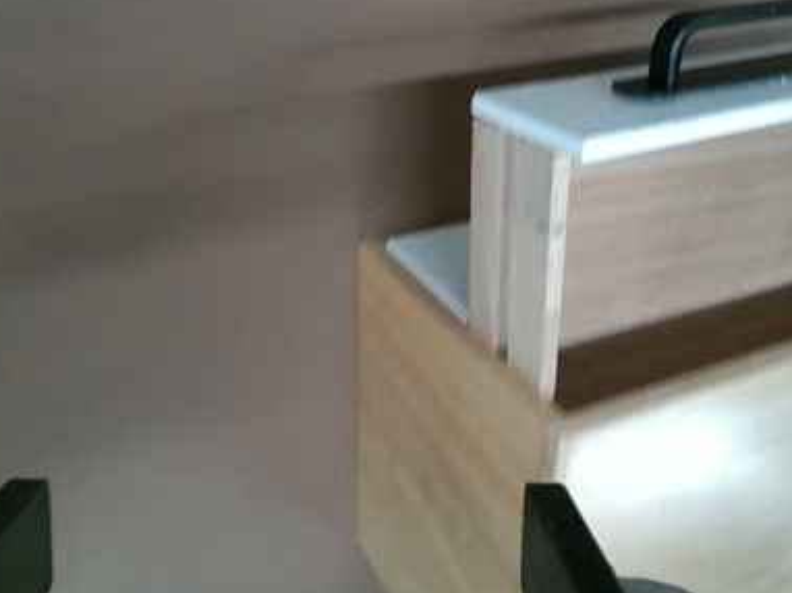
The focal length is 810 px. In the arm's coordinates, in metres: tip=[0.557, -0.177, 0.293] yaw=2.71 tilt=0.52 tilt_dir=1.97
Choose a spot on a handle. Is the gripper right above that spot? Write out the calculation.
Handle: pixel (676, 30)
Where the gripper would land: (93, 100)
Offset right in the picture ≈ 0.252 m
Offset up in the picture ≈ 0.036 m
Picture right, in the arm's axes = (cos(yaw), sin(yaw)) = (cos(2.71), sin(2.71)) = (-0.908, 0.418)
Picture up, in the arm's axes = (-sin(yaw), cos(yaw)) = (-0.418, -0.908)
Move = offset right × picture right + offset up × picture up = 0.252 × (-0.908, 0.418) + 0.036 × (-0.418, -0.908) = (-0.244, 0.073) m
New position = tip + move = (0.557, -0.177) + (-0.244, 0.073) = (0.313, -0.104) m
Length of the move = √((-0.244)² + 0.073²) = 0.255 m
Lined up (within 0.02 m)? 0.255 ≥ 0.02, so no
